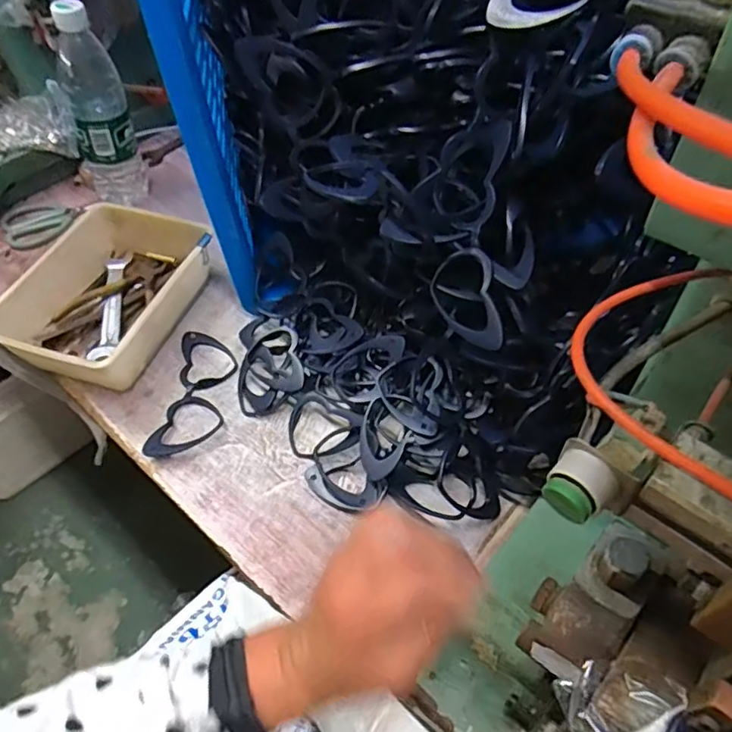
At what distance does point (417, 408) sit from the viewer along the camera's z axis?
491 millimetres

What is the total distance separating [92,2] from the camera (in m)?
0.708

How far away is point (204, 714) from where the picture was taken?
304 millimetres

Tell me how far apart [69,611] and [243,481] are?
0.891 metres

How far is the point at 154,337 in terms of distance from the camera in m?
0.586

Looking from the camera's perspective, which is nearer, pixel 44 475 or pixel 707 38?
pixel 707 38

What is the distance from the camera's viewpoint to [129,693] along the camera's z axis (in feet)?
1.019

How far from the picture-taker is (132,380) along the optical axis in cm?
57.7

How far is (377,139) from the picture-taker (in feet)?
1.464

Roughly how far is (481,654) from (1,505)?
1.300 m

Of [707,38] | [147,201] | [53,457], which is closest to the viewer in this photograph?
[707,38]

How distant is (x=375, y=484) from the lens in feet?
1.611

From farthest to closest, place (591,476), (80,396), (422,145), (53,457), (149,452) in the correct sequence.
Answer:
(53,457)
(80,396)
(149,452)
(422,145)
(591,476)

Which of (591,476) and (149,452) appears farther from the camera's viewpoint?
(149,452)

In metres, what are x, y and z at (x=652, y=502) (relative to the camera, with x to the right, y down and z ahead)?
(0.100, 0.048, 0.205)

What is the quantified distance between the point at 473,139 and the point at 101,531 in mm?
1187

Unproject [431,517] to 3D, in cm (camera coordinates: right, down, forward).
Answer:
(5.4, 12.5, 48.5)

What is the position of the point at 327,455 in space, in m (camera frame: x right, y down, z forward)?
(-0.034, 0.078, 0.519)

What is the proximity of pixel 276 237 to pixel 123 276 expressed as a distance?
188mm

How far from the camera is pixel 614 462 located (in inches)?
8.02

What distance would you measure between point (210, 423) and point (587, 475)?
1.352 ft

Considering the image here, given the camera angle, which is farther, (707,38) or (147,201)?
(147,201)

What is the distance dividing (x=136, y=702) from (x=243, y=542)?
17.5cm
